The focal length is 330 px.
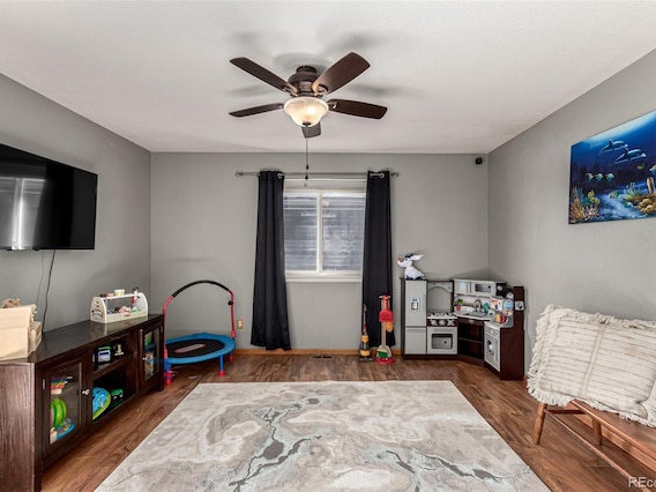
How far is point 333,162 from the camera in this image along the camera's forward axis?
4148 mm

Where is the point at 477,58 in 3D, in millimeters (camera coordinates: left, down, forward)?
(-940, -1176, 2037)

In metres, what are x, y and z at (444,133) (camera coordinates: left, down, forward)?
(-1.22, -1.18, 3.41)

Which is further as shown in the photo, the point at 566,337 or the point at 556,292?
the point at 556,292

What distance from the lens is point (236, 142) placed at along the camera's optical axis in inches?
148

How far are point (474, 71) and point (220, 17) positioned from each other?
1.61m

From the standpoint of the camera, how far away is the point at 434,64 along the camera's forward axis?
210 centimetres

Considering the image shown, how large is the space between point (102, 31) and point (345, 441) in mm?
2880

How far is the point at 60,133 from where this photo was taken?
279 cm

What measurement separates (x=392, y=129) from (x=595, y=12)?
71.8 inches

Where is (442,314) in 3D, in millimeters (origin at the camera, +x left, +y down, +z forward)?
(-1409, 840, 3982)

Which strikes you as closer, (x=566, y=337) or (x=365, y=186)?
(x=566, y=337)

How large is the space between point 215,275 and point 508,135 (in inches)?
148

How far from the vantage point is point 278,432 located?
7.72 feet

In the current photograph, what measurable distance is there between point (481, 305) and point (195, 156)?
12.8 ft

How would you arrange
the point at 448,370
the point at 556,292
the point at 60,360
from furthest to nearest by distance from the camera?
the point at 448,370 > the point at 556,292 > the point at 60,360

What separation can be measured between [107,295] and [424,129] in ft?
11.1

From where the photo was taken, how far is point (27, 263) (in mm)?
2510

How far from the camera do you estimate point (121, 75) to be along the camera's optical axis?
229 cm

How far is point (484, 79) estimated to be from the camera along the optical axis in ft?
7.52

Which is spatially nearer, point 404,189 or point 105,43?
point 105,43

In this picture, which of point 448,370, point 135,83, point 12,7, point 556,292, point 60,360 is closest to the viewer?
point 12,7

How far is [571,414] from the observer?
91.7 inches
